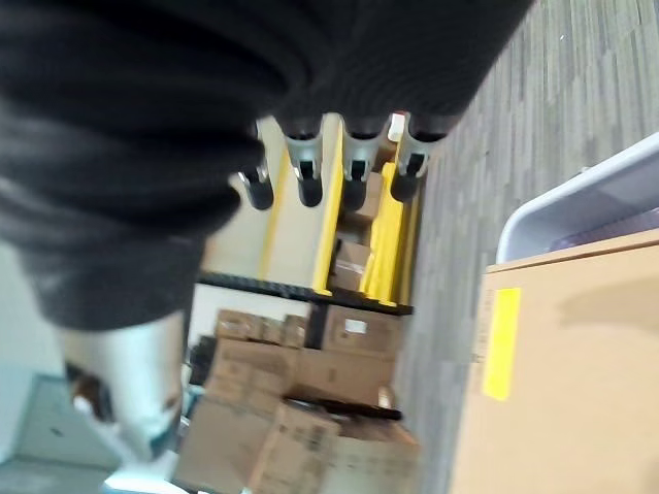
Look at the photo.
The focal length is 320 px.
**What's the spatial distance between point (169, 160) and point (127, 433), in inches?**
I get 4.8 inches.

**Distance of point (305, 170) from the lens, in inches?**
Depth: 6.5 inches.

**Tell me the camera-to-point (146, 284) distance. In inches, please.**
3.3 inches from the camera.

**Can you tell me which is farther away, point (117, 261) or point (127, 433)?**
Point (127, 433) lies farther out.

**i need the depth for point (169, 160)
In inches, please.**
Approximately 2.4 inches.

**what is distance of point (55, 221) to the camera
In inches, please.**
Estimated at 2.5 inches.

